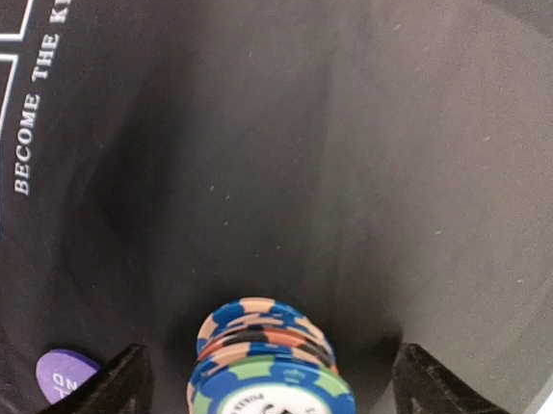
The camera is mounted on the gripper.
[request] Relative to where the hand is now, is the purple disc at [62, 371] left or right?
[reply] left
